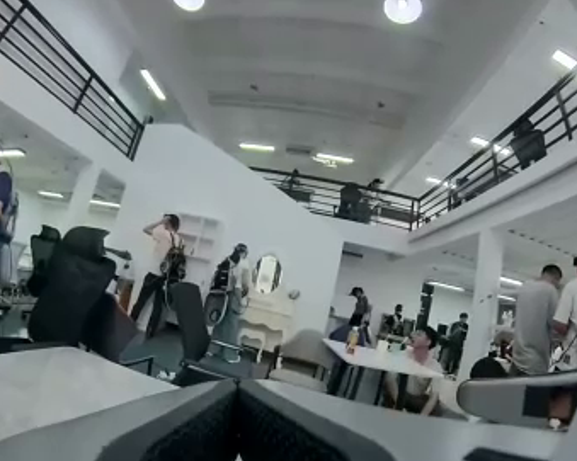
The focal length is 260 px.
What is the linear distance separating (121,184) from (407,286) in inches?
238.37

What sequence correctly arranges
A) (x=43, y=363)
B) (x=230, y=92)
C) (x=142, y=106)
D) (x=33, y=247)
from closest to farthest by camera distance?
1. (x=43, y=363)
2. (x=33, y=247)
3. (x=142, y=106)
4. (x=230, y=92)

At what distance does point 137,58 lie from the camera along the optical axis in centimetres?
446.8

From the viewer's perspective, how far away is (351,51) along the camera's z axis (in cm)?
469.2

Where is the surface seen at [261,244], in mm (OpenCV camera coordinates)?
(-388, 195, 3682)

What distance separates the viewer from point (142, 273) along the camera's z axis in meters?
3.427

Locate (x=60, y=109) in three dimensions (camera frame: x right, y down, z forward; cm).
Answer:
(-284.1, -169.1, 239.4)

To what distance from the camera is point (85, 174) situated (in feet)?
10.214

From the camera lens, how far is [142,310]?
2.853 meters

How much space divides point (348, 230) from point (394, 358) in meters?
3.227

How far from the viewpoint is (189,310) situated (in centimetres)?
119.6

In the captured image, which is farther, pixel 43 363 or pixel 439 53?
pixel 439 53

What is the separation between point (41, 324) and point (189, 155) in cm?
364.2

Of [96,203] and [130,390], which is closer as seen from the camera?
[130,390]

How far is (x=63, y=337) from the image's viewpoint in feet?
2.615

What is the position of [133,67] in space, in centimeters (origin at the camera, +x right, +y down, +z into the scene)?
(-334.1, -389.3, 474.8)

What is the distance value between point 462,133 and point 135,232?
278.39 inches

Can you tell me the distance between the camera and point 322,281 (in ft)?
11.973

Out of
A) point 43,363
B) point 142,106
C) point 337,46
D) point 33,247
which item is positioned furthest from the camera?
point 142,106

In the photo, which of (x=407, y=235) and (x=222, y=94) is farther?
(x=222, y=94)

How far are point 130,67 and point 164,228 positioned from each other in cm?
447.7

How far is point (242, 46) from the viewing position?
16.110 ft

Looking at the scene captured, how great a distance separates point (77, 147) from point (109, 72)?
1683mm
